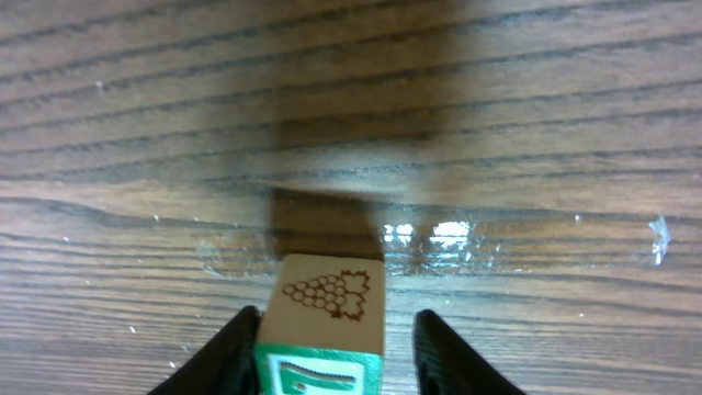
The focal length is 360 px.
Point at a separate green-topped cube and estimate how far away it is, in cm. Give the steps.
Location: (323, 324)
Edge pixels: (261, 324), (382, 327)
Size in the image = √((382 - 261)² + (327 - 324)²) = 121 px
Physical size ≈ 2.9 cm
Distance = focal length × physical size / size in the image = 360 × 2.9 / 121 = 8.6 cm
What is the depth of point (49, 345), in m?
0.144
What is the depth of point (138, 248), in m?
0.111
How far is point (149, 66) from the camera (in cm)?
8.1
